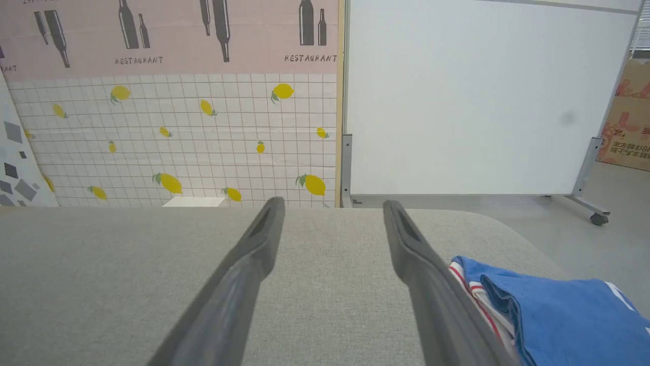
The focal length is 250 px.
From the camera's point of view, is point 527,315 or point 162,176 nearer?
point 527,315

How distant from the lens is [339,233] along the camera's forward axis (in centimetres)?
41.3

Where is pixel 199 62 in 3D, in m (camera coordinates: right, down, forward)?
(-0.430, -0.405, 0.845)

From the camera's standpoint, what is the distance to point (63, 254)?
351mm

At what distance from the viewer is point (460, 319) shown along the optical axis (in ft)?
0.194

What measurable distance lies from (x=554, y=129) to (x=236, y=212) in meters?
1.309

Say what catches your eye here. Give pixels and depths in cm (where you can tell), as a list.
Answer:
- cardboard box [627, 127]
- garment [553, 315]: 21.7 cm
- white wheeled board [482, 96]: 100.4 cm

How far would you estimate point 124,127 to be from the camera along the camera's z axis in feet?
3.067

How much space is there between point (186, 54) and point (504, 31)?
1142 mm

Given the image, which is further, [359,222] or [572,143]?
[572,143]

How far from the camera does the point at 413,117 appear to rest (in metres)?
1.040

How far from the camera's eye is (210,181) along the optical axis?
101.5cm

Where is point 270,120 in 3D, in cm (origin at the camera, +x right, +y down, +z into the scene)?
(-19.9, -22.1, 91.6)

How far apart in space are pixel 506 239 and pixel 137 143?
1189 millimetres

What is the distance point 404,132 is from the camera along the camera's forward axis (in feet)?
3.495

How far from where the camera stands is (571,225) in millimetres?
1101

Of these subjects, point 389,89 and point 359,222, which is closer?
point 359,222

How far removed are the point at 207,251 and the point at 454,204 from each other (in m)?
1.159
